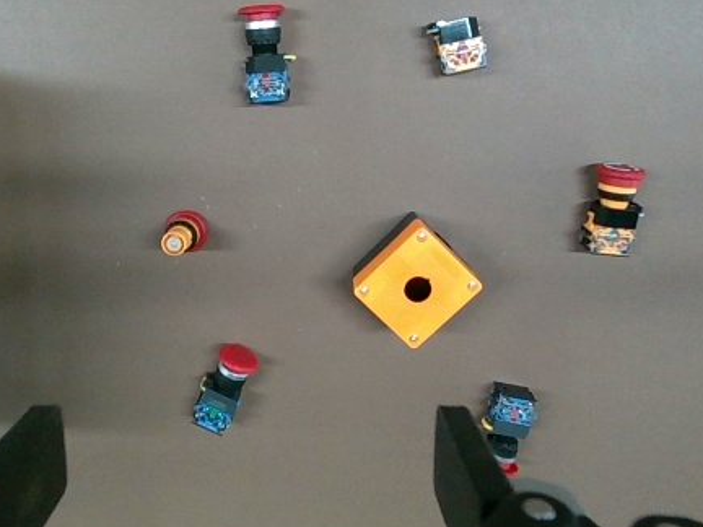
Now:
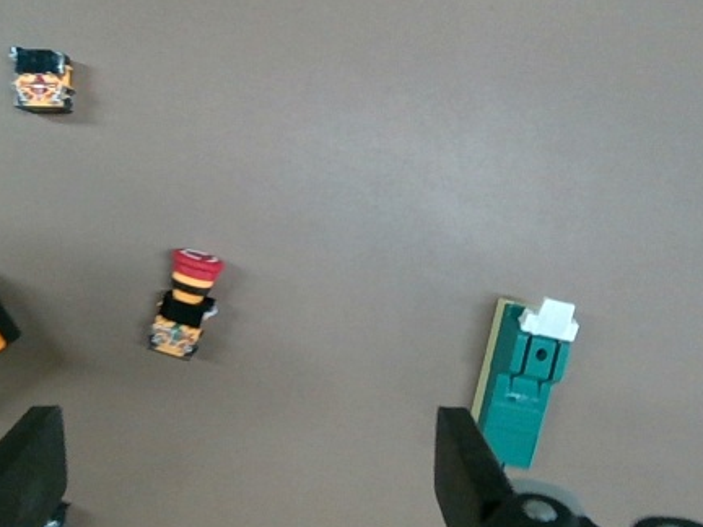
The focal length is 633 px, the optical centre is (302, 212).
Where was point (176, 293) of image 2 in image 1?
[605, 202]
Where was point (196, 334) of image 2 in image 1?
[631, 234]
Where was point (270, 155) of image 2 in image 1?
[665, 62]
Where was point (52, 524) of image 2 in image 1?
[533, 405]
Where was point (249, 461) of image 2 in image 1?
[677, 327]
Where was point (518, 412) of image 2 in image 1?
out of view
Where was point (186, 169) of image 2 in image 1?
[589, 93]
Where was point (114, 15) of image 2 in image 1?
out of view
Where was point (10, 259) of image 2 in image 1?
[448, 204]
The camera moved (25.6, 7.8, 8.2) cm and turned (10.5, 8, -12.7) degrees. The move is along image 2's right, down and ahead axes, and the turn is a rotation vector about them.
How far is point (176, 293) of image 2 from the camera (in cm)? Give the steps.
Same point in image 1: (605, 202)
Lens distortion: small
With the camera's turn undone = (605, 202) rotated by (-10.5, -8, 12.7) degrees = (491, 371)
Disparity in x = 491 − 176 = 315 px
Pixels from centre = 491 − 302 = 189 px
Depth = (focal length × move right − pixels from centre × move ahead) ÷ disparity = (633 × 25.6 − 189 × 8.2) ÷ 315 = (16204.8 − 1549.8) ÷ 315 = 14655 ÷ 315 = 46.5 cm
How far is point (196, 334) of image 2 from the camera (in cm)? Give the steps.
Same point in image 1: (631, 234)
Lens distortion: small
With the camera's turn undone = (631, 234) rotated by (-10.5, -8, 12.7) degrees = (510, 408)
Disparity in x = 510 − 196 = 314 px
Pixels from centre = 510 − 302 = 208 px
Depth = (focal length × move right − pixels from centre × move ahead) ÷ disparity = (633 × 25.6 − 208 × 8.2) ÷ 314 = (16204.8 − 1705.6) ÷ 314 = 14499.2 ÷ 314 = 46.2 cm
